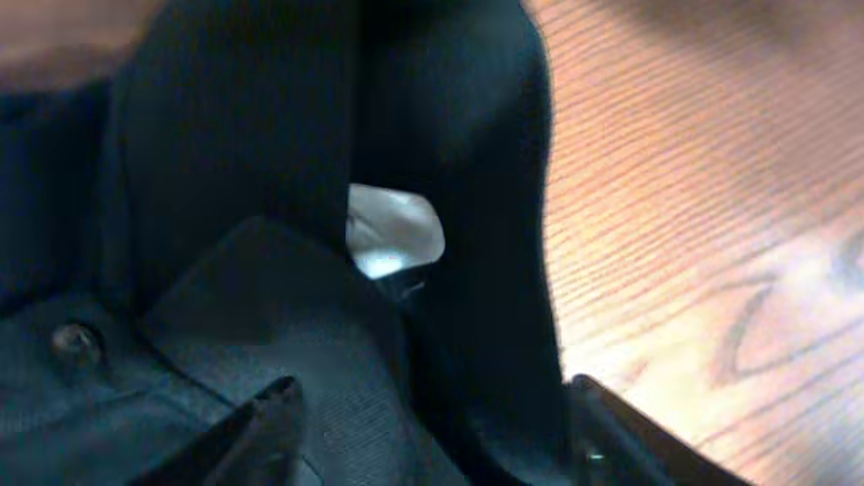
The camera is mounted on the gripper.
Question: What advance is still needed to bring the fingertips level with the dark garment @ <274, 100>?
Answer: About 83 millimetres.

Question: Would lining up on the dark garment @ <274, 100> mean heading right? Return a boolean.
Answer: False

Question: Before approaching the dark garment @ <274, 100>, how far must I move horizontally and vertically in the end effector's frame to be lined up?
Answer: Left: 54 millimetres, up: 51 millimetres.

